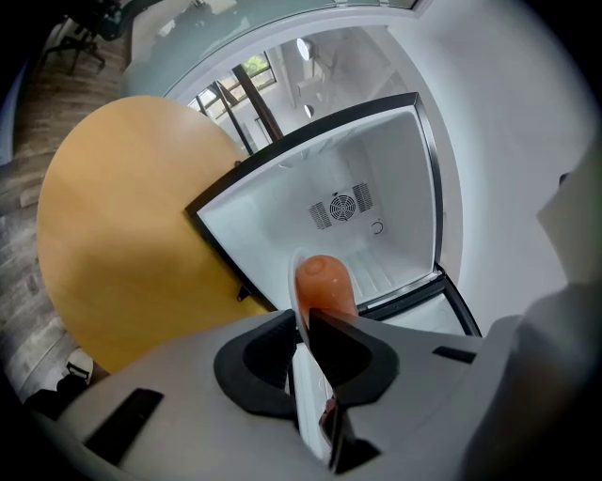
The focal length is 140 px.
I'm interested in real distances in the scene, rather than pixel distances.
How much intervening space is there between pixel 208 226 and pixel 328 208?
1.080 feet

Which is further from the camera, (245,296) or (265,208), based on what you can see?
(265,208)

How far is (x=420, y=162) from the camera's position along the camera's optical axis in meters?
0.189

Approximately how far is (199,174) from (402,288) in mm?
614

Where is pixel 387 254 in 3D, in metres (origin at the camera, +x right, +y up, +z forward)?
(0.271, -0.047, 0.412)

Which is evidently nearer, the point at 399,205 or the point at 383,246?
the point at 399,205

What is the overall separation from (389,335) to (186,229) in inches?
13.29

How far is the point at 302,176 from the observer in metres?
0.384

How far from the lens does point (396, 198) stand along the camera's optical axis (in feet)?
1.068

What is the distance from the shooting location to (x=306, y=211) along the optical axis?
0.436 metres

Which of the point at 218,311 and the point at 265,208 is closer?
the point at 218,311

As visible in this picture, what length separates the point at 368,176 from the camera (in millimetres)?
379

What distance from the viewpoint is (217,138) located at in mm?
465

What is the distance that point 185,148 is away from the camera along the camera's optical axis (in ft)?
0.935

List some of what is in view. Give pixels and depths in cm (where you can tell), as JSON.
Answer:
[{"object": "sausage", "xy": [324, 283], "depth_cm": 10.4}, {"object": "plate", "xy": [293, 285]}]

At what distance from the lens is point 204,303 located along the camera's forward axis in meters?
0.215

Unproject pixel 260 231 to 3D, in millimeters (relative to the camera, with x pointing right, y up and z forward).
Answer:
(-122, 23, 400)

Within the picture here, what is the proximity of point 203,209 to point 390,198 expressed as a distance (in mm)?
452
